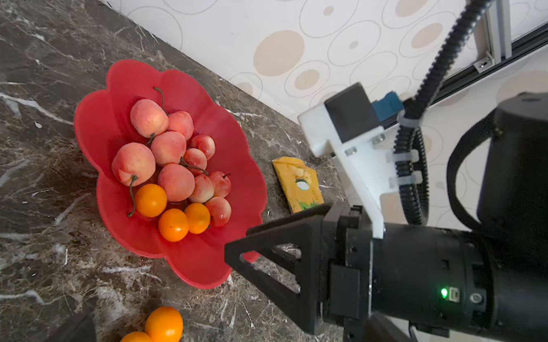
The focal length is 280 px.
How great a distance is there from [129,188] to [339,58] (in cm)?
53.0

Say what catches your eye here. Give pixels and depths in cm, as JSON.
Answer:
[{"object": "red flower-shaped fruit bowl", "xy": [101, 128], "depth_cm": 24.6}, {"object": "yellow-green snack bag", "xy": [298, 187], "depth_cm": 55.8}]

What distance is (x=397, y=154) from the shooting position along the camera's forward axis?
0.650 ft

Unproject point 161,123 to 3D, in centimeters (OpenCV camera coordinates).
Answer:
(-13.0, -5.0, 29.8)

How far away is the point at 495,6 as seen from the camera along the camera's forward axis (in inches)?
23.04

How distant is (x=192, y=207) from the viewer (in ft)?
1.007

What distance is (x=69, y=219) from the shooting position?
21.7cm

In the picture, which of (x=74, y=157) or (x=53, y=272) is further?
(x=74, y=157)

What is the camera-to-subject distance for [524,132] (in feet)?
0.478

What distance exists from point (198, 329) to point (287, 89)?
0.520m

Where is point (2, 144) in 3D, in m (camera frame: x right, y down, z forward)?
(-0.228, -0.021, 0.196)

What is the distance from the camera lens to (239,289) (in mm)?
352

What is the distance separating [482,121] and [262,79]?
490mm

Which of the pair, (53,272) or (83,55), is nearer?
(53,272)

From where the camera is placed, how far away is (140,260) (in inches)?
10.14

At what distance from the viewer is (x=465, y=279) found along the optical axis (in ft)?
0.555

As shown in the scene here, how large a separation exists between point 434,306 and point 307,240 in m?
0.075

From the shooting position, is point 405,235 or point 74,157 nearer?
point 405,235
